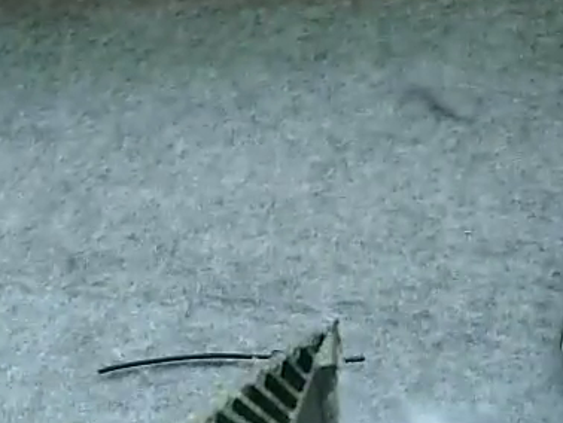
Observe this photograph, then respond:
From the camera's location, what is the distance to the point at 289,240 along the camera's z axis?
0.292 meters

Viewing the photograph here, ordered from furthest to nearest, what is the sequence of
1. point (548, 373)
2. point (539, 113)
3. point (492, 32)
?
point (492, 32)
point (539, 113)
point (548, 373)

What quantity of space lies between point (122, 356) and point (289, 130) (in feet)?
0.417

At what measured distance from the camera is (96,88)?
0.377 metres

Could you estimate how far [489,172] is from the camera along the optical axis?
0.282m

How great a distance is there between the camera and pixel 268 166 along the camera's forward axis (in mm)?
317

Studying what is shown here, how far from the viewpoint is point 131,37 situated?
39.1cm

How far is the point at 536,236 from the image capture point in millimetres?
260

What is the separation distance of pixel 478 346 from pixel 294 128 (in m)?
0.138

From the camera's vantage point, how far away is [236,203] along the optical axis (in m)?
0.311

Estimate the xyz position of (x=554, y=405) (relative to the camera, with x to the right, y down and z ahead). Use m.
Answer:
(0.095, 0.068, 0.224)

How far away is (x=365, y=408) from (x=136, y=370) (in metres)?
0.097

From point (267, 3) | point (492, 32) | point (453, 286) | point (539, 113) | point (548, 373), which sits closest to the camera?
point (548, 373)

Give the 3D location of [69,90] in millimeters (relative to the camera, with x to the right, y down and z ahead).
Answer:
(-113, -65, 382)

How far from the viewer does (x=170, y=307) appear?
29.1 cm

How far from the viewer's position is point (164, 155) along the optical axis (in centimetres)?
33.8

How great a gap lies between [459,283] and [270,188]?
9.9 centimetres

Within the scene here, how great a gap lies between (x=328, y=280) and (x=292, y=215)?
0.124ft

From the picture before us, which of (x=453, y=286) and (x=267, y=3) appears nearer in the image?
(x=453, y=286)

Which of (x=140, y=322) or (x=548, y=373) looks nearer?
(x=548, y=373)

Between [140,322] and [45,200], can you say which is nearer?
[140,322]

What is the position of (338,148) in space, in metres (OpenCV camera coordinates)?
(0.026, -0.029, 0.311)

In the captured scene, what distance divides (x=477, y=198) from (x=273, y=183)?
3.65 inches
